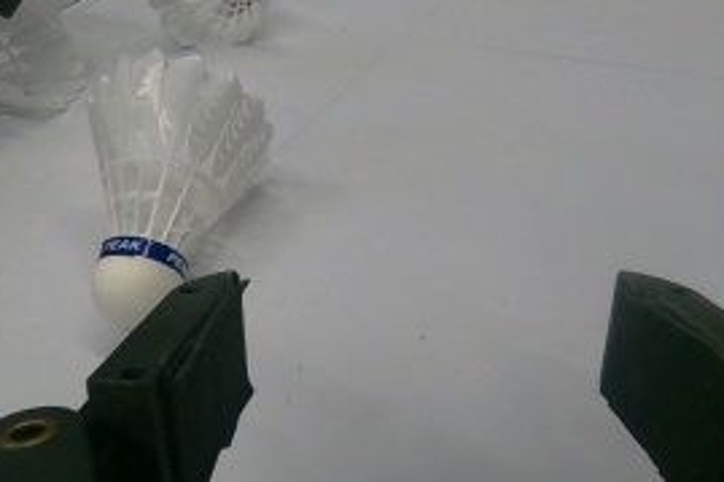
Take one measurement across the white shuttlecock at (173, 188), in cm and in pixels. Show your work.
True size ≈ 4.4 cm
Edges: (105, 190), (248, 186)
Size in pixels = √((248 - 105)² + (190 - 186)²) = 143 px
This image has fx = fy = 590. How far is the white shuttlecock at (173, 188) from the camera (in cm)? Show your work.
Depth = focal length · true size / size in pixels = 590 · 4.4 / 143 = 18.2 cm
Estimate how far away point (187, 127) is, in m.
0.178
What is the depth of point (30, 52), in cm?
27.9
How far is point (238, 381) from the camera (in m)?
0.094
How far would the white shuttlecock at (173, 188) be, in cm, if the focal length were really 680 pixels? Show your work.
Depth = focal length · true size / size in pixels = 680 · 4.4 / 143 = 20.9 cm
